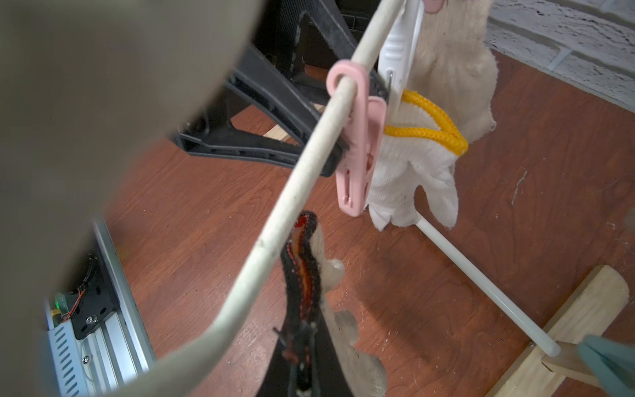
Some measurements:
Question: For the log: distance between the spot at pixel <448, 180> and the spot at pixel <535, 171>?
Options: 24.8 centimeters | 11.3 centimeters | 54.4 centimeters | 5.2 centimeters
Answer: 24.8 centimeters

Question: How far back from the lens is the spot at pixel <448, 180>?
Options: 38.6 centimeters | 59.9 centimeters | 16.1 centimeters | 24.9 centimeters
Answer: 16.1 centimeters

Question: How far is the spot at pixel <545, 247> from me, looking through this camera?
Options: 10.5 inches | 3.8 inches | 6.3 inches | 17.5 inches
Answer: 10.5 inches

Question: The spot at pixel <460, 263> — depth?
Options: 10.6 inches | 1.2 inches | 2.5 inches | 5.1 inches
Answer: 10.6 inches

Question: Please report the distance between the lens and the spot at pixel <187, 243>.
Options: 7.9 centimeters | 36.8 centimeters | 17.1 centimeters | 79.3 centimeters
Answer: 36.8 centimeters

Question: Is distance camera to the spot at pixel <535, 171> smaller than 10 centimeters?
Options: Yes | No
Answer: No

